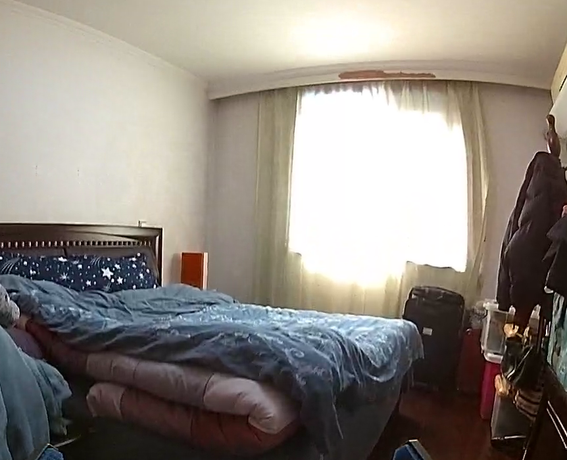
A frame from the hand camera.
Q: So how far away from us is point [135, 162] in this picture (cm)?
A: Maybe 309.4 centimeters.
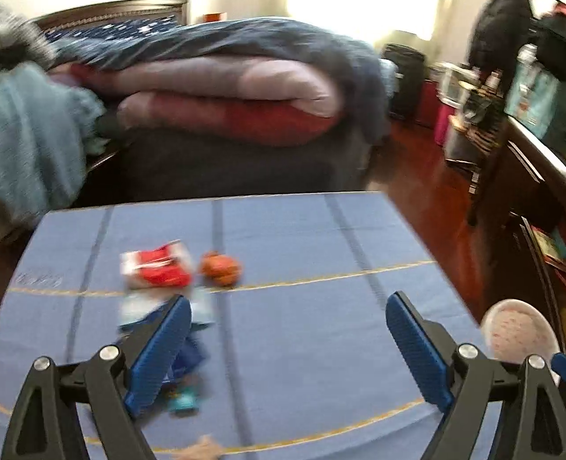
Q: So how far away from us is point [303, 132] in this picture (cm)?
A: Maybe 43.9 centimeters.
